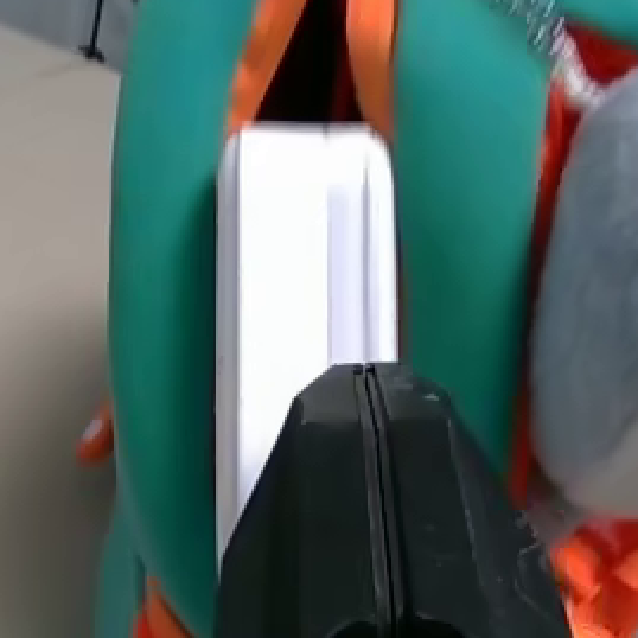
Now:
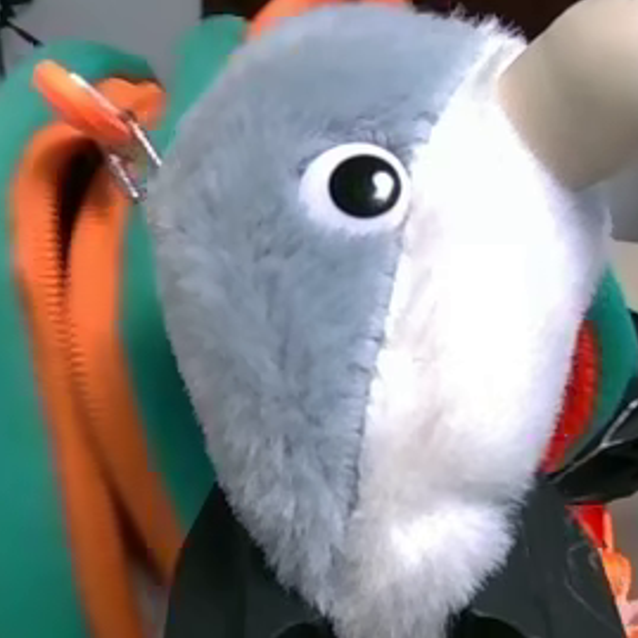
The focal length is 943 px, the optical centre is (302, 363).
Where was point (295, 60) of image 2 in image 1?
moved
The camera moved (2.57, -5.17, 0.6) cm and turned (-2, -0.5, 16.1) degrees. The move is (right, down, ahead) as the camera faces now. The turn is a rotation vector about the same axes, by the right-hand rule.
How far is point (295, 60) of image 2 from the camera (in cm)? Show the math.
Same point in image 1: it moved, so can't triangulate
Depth ≈ 9.0 cm
